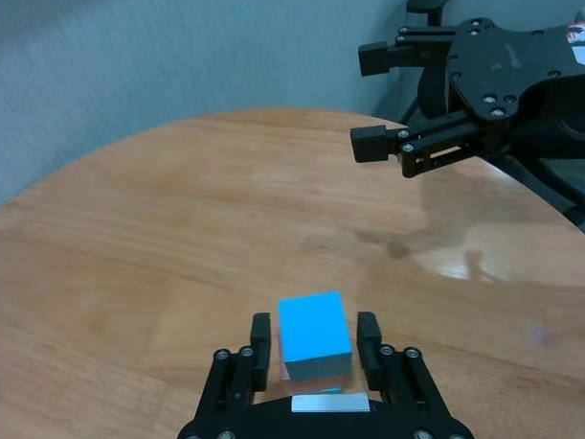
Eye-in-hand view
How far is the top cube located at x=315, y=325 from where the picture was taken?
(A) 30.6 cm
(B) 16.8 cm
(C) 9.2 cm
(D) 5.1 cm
B
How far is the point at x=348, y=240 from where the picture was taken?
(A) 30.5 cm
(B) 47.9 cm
A
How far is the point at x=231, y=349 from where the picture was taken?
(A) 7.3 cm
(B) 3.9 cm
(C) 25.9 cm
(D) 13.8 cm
C
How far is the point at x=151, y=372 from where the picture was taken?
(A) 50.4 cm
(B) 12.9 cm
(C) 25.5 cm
C
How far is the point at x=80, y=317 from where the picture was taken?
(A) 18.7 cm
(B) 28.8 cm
B
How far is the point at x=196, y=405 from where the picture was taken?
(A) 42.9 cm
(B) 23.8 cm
B
